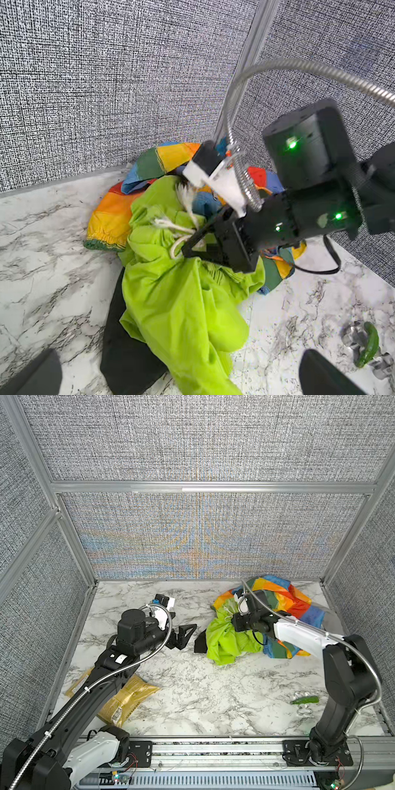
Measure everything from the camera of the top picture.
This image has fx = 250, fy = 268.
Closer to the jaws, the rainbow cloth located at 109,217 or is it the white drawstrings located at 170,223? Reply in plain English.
The white drawstrings — that one's closer.

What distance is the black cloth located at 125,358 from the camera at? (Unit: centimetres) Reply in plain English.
Looks like 33.0 cm.

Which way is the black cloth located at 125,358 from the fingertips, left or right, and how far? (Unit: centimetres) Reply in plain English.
From here, 6.7 cm to the left.

